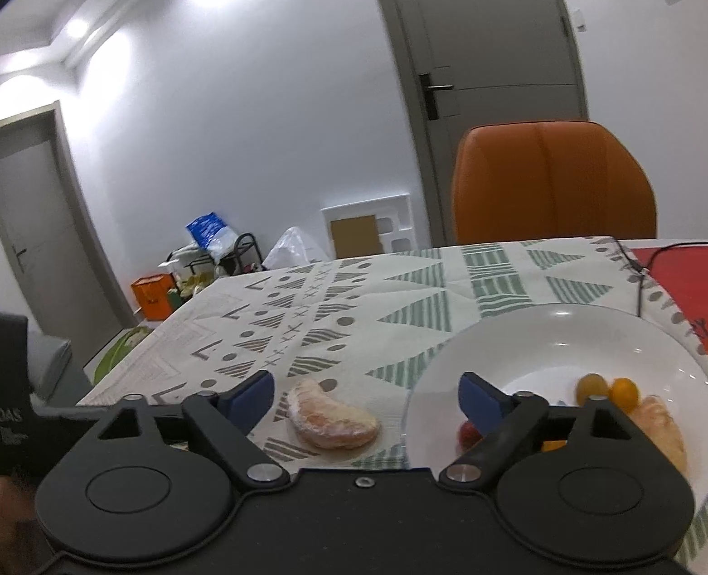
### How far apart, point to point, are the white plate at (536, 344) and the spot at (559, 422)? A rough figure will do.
Roughly 7in

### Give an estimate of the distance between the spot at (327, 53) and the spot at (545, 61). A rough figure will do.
Roughly 41in

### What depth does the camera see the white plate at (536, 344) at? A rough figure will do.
Roughly 9in

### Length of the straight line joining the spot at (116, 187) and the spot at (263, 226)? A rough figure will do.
Roughly 54in

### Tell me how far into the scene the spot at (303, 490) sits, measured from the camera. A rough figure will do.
Roughly 2in

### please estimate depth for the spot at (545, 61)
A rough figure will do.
Roughly 44in

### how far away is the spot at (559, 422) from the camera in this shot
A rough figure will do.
Roughly 3in

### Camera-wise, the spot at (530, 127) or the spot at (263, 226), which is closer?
The spot at (530, 127)

